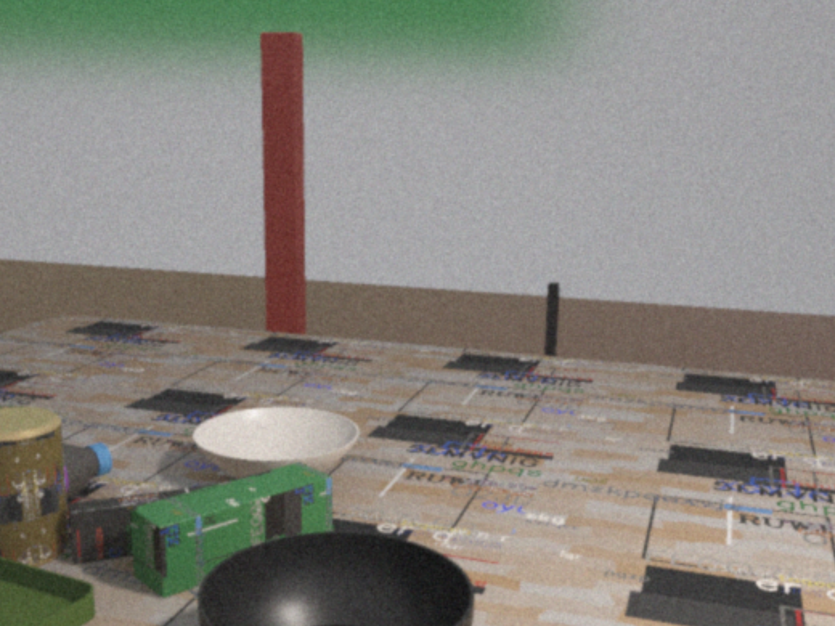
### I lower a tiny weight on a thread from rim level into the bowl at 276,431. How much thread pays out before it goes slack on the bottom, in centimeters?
4 cm

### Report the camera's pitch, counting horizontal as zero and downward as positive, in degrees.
12°

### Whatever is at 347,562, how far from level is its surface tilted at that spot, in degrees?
78°

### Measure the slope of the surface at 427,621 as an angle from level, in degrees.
52°

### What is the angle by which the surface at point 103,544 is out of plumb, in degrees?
0°

